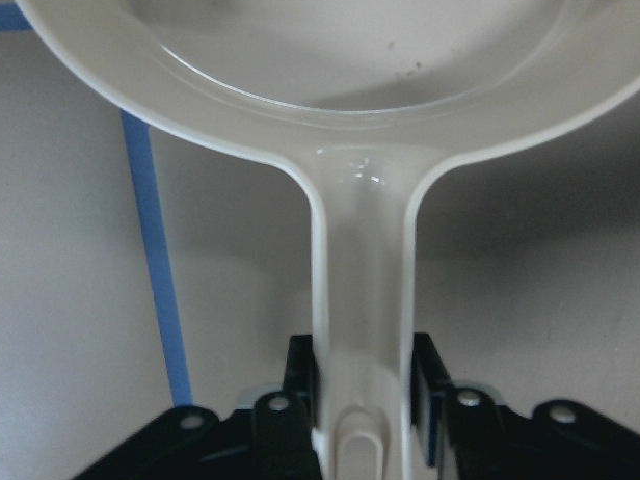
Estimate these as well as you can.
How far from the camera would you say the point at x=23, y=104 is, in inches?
7.7 inches
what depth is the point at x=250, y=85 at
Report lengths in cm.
18.7 centimetres
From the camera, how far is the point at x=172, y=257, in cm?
21.5 centimetres
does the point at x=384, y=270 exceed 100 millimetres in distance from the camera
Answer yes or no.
Yes
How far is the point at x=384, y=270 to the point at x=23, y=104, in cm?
16.0 centimetres
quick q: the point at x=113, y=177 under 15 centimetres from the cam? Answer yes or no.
No
